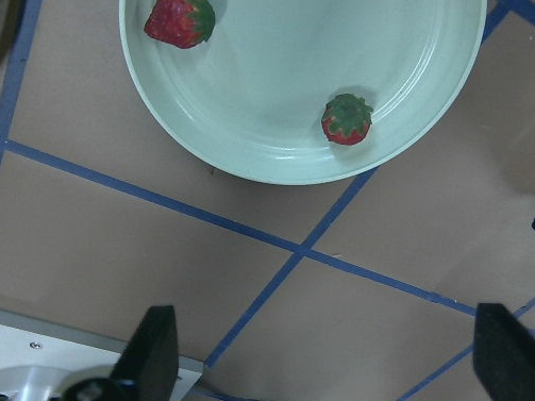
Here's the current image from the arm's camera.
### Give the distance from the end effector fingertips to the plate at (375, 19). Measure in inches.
7.5 inches

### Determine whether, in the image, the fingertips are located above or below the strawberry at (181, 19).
below

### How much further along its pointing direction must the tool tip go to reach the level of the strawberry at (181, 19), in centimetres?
11.6 centimetres

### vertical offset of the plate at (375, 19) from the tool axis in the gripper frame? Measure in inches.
4.3 inches up

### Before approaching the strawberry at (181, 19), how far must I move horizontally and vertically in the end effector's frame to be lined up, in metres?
0.068 metres to the left, then 0.105 metres up

